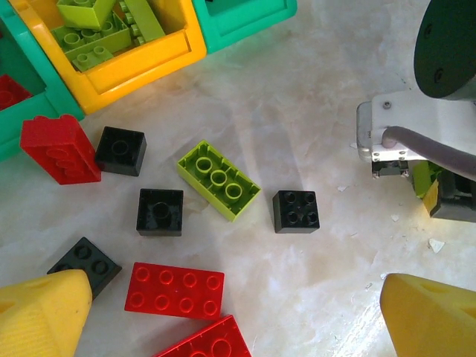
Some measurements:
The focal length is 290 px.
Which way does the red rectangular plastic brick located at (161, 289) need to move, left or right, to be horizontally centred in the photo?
right
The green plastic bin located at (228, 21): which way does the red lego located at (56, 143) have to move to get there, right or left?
right
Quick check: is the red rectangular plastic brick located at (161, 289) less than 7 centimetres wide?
yes
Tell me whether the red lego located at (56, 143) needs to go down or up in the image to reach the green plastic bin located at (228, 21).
up
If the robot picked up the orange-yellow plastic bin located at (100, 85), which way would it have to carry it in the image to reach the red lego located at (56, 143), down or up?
down
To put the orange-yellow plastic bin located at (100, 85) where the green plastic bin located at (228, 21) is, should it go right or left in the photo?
right
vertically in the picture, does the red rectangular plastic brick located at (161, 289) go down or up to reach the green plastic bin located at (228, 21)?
up
